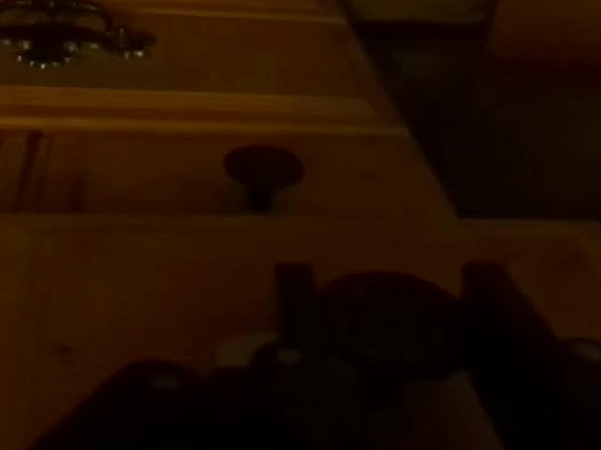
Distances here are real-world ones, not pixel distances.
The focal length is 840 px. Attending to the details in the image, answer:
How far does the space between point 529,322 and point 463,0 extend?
0.72 metres

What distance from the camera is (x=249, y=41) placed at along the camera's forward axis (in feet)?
1.55

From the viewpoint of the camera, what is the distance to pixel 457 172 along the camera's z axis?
92.6 cm

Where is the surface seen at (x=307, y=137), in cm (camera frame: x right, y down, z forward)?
(0.3, -4.1, 39.4)

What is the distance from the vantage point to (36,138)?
36.3cm

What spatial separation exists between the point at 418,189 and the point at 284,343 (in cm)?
24.8

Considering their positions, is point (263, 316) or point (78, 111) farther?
point (78, 111)

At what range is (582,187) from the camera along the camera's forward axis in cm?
96.7

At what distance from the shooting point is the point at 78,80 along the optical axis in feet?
1.34

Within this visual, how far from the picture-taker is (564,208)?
98.0cm

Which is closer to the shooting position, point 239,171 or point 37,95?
point 239,171

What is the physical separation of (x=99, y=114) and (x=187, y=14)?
0.14m

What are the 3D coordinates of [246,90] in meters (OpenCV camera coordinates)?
(-0.028, -0.068, 0.423)

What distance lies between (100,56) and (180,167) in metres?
0.11

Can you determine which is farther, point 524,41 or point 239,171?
point 524,41

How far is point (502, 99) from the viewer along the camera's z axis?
884 mm

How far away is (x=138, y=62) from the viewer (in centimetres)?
43.1

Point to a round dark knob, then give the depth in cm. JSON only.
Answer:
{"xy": [391, 327], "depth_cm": 15.9}
